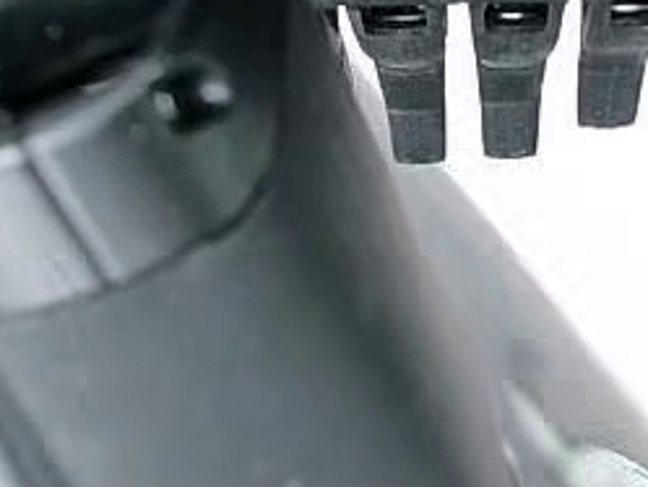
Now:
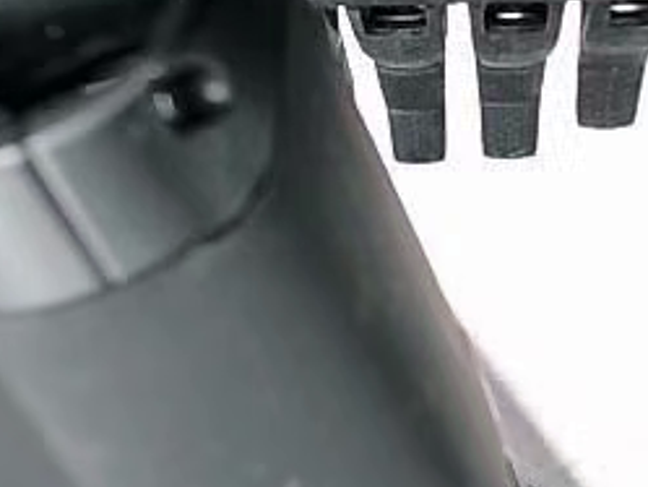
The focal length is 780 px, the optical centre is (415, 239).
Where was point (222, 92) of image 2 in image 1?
on the gripper
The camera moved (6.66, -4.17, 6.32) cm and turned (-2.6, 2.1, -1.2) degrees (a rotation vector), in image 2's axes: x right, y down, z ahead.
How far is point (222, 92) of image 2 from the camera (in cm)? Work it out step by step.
In image 1: it moves with the camera, so can't triangulate
Estimated depth ≈ 5.9 cm
